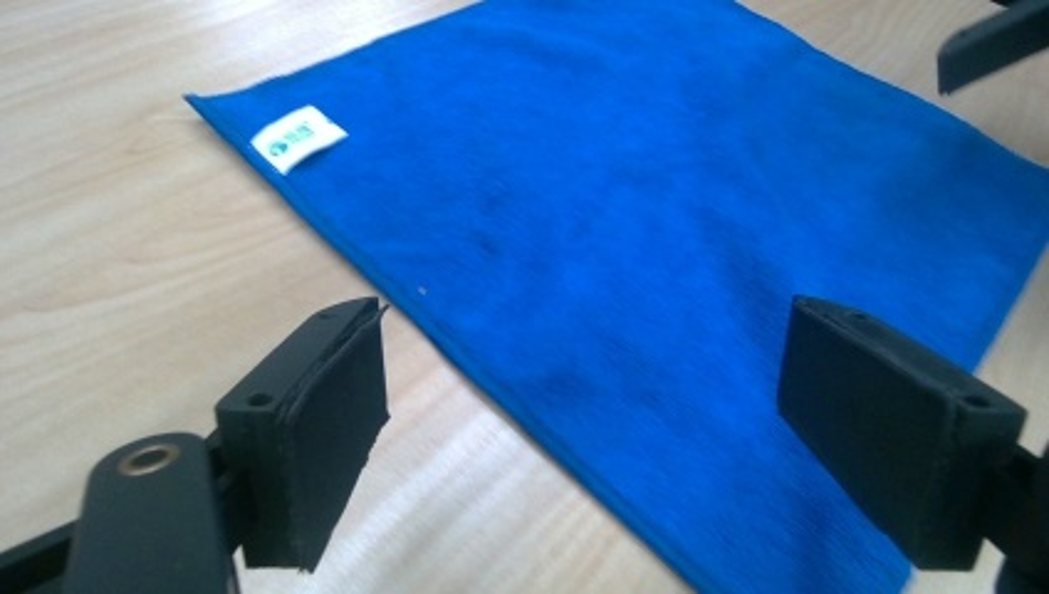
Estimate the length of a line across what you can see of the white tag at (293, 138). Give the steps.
Real size ≈ 3.1 cm
Opposite edges: (263, 158), (324, 119)
Size in pixels = √((324 - 263)² + (158 - 119)²) = 72 px
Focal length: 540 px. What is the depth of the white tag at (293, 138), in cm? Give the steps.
Distance from the camera = focal length · real size / size in pixels = 540 · 3.1 / 72 = 23.2 cm
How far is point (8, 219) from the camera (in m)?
0.187
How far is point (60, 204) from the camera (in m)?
0.193
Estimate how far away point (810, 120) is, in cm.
27.6
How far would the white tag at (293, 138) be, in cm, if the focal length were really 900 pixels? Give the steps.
Distance from the camera = focal length · real size / size in pixels = 900 · 3.1 / 72 = 38.8 cm
